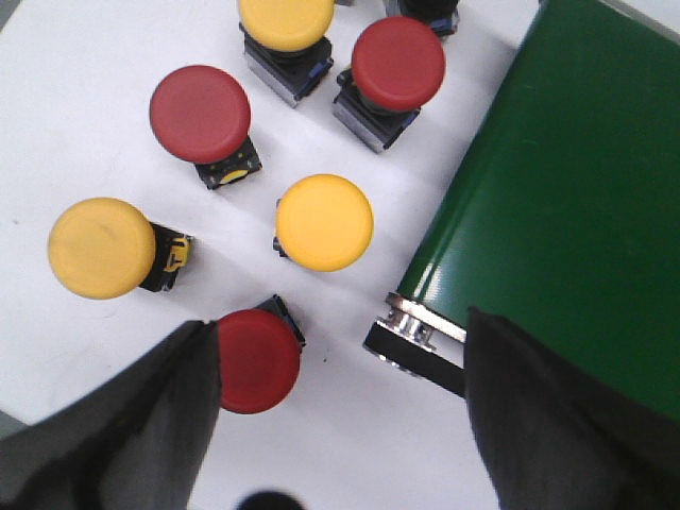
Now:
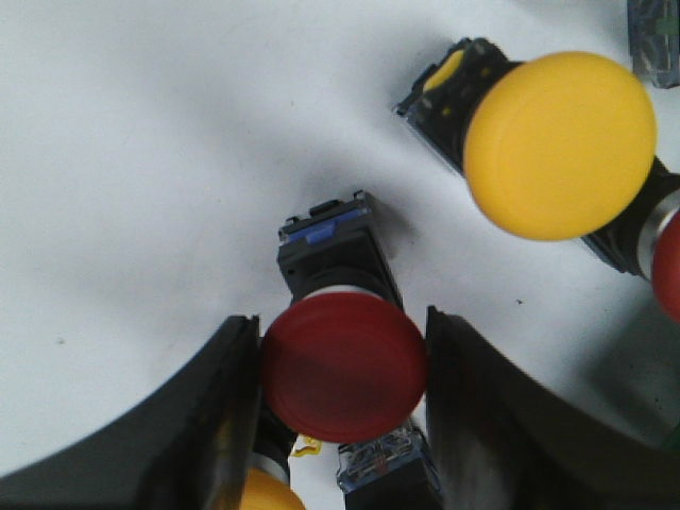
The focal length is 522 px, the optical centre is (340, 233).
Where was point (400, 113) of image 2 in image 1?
[245, 53]
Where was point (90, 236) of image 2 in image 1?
[49, 143]
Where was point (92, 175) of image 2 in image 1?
[57, 103]
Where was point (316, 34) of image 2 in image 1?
[202, 24]
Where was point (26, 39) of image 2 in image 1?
[32, 25]
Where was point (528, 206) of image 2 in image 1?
[271, 23]
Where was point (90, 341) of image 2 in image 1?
[37, 222]
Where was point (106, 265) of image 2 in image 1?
[57, 164]
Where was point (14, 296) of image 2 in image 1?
out of view
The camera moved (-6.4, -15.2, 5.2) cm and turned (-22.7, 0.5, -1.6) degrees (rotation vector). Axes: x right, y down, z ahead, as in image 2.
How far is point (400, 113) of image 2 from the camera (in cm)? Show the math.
Match in image 1: (245, 53)
Lens distortion: small
With the camera's turn undone = (245, 53) rotated by (22.7, -0.5, 1.6) degrees = (224, -237)
Shift in y = -237 - 113 = -350 px
Pixels from centre = -237 - 233 = -470 px
Depth = (focal length * move down - pixels from centre * move ahead) / shift = (522 * (-15.2) - (-470) * 5.2) / (-350) = (-7934.4 - (-2444)) / (-350) = -5490.4 / (-350) = 15.7 cm
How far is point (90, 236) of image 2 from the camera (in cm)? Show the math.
Match in image 1: (49, 143)
Lens distortion: small
With the camera's turn undone = (49, 143) rotated by (22.7, -0.5, 1.6) degrees = (-2, -111)
Shift in y = -111 - 236 = -347 px
Pixels from centre = -111 - 233 = -344 px
Depth = (focal length * move down - pixels from centre * move ahead) / shift = (522 * (-15.2) - (-344) * 5.2) / (-347) = (-7934.4 - (-1788.8)) / (-347) = -6145.6 / (-347) = 17.7 cm
